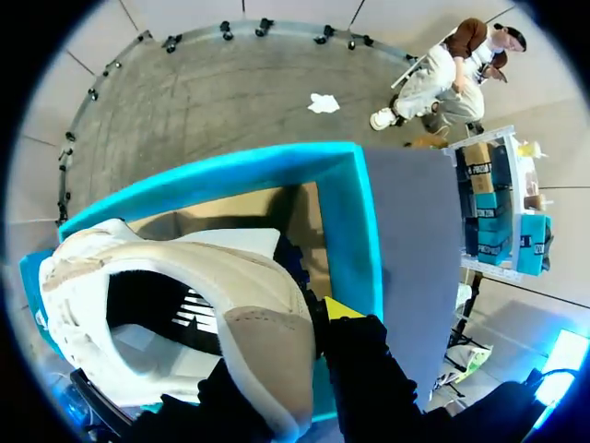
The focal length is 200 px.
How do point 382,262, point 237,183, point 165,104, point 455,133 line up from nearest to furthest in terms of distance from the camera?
point 237,183 → point 382,262 → point 165,104 → point 455,133

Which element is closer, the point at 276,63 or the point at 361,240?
the point at 361,240

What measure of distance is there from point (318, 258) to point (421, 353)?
38.3 cm

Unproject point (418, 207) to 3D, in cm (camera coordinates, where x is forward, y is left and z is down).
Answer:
(30.6, -19.6, -3.6)

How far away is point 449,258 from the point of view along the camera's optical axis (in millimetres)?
330

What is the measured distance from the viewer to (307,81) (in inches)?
39.23

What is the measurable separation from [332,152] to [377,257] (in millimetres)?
86

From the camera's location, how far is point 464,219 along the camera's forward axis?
0.971 m

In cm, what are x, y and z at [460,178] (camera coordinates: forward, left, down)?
(90.8, -94.8, -30.2)

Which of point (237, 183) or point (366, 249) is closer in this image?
point (366, 249)

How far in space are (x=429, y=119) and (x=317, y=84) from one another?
855mm

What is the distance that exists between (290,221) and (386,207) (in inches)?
6.12

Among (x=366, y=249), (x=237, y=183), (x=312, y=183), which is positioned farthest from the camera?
(x=312, y=183)

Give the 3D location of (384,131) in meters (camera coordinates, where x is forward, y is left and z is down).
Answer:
(1.120, -0.515, -0.642)

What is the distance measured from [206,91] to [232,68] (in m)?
0.242

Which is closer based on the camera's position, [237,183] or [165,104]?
[237,183]

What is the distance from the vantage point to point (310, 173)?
19.9 centimetres

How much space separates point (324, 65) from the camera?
1009 millimetres

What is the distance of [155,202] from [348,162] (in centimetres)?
19.4

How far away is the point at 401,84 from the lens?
1.110 m

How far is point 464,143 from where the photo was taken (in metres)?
0.818

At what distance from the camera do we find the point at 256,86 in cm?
94.2

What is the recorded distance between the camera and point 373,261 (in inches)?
5.61
